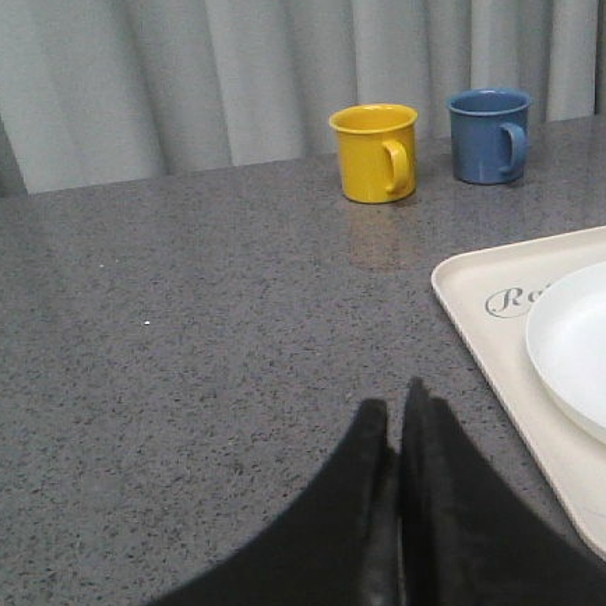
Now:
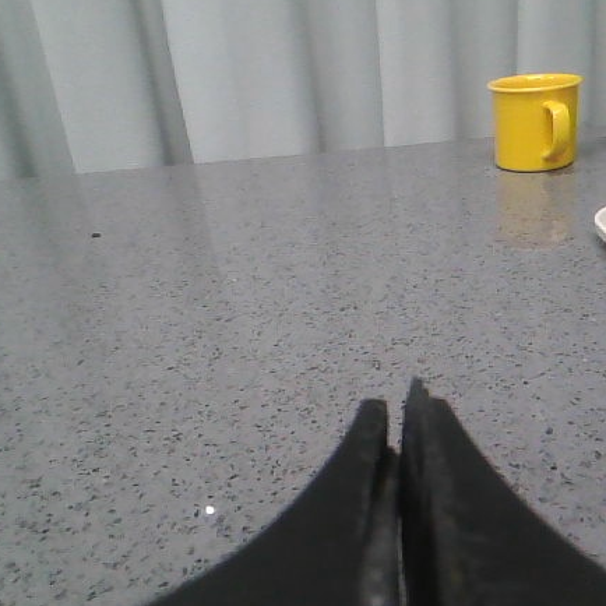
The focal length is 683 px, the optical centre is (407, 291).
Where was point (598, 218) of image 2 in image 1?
[433, 277]
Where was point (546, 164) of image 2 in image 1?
[390, 196]
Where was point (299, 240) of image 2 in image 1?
[154, 307]
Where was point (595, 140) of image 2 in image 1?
[437, 158]
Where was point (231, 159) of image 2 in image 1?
[70, 188]
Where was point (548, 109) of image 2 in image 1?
[386, 149]
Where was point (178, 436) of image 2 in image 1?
[54, 577]
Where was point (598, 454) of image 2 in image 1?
hidden
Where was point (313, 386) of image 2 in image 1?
[180, 501]
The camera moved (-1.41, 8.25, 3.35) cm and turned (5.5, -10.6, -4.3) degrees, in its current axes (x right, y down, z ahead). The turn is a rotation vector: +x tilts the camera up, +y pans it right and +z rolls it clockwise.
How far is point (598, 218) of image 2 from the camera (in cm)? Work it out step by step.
In image 1: (433, 277)
Lens distortion: small
Corrected for the turn = (433, 277) rotated by (-5.5, 10.6, 4.3) degrees = (561, 350)
Parallax in y = 350 - 218 = 132 px
Pixels from centre = 350 - 291 = 59 px
Depth = (focal length * move down - pixels from centre * move ahead) / parallax = (683 * 8.25 - 59 * 3.35) / 132 = (5634.75 - 197.65) / 132 = 5437.1 / 132 = 41.2 cm
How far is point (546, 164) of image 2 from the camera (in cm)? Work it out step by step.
In image 1: (390, 196)
Lens distortion: small
Corrected for the turn = (390, 196) rotated by (-5.5, 10.6, 4.3) degrees = (522, 265)
Parallax in y = 265 - 164 = 101 px
Pixels from centre = 265 - 291 = -26 px
Depth = (focal length * move down - pixels from centre * move ahead) / parallax = (683 * 8.25 - (-26) * 3.35) / 101 = (5634.75 - (-87.1)) / 101 = 5721.85 / 101 = 56.7 cm
